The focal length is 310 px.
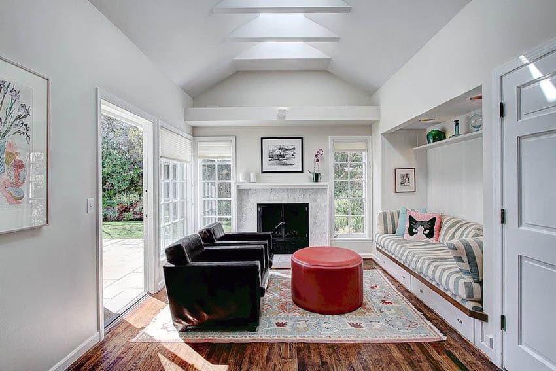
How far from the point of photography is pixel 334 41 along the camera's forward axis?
3844 millimetres

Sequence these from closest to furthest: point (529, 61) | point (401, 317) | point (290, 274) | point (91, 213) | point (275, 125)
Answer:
1. point (529, 61)
2. point (91, 213)
3. point (401, 317)
4. point (290, 274)
5. point (275, 125)

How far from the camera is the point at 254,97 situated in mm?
5066

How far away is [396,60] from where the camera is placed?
3.80m

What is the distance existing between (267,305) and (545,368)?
2204 millimetres

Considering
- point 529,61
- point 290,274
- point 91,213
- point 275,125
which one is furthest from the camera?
point 275,125

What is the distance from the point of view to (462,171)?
13.0 ft

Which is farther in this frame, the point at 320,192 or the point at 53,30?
the point at 320,192

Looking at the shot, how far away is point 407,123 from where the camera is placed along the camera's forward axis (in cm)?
395

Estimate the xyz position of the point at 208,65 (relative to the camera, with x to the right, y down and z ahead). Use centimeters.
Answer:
(-96, -167, 434)

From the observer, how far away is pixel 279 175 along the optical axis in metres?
5.30

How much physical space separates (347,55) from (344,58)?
0.36 ft

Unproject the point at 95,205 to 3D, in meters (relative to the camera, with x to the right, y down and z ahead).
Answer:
(-1.50, 0.17, 2.56)

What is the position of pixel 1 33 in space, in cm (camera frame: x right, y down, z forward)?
(-150, -82, 169)

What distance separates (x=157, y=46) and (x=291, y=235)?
338cm

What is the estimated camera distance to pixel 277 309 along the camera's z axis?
3137mm

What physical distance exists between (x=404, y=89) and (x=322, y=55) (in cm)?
133

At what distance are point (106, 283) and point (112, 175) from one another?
4.38 m

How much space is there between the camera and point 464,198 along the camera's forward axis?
12.9ft

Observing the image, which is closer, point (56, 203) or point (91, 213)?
point (56, 203)

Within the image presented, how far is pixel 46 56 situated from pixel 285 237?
402 cm

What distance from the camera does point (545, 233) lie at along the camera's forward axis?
181 cm

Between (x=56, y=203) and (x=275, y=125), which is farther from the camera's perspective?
(x=275, y=125)
